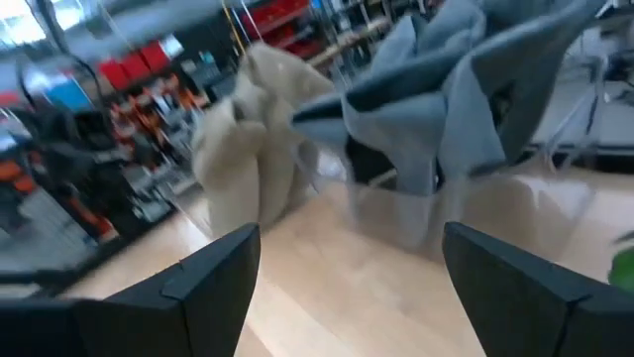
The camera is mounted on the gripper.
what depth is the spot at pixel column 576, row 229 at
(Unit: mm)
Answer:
242mm
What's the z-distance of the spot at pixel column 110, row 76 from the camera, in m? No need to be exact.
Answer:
1.95m
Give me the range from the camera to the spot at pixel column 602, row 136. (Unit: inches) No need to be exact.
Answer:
11in
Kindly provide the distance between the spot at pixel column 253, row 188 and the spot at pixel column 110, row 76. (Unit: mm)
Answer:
2037mm
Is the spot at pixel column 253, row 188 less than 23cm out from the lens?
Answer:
No
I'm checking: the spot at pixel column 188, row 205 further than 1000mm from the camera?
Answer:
No
